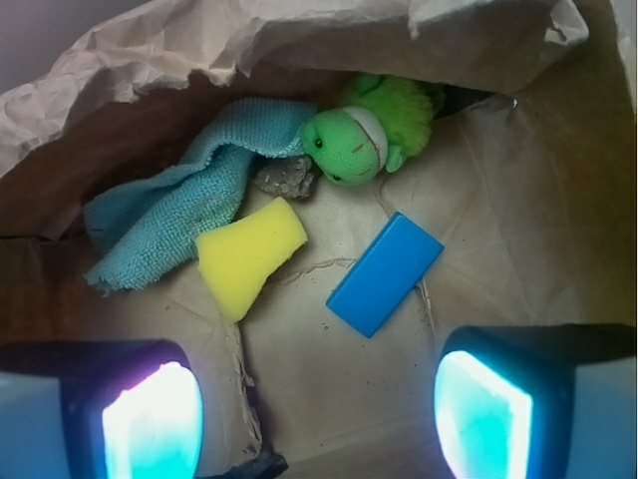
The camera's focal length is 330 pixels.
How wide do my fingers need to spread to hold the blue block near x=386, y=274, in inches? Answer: 1.2 inches
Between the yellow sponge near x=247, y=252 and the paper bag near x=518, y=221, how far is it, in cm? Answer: 15.2 centimetres
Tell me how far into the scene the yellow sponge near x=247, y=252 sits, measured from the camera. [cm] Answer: 16.0 centimetres
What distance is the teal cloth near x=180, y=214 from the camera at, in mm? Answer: 161 millimetres
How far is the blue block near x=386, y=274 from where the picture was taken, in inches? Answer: 6.7 inches
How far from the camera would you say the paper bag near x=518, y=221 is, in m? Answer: 0.182 metres
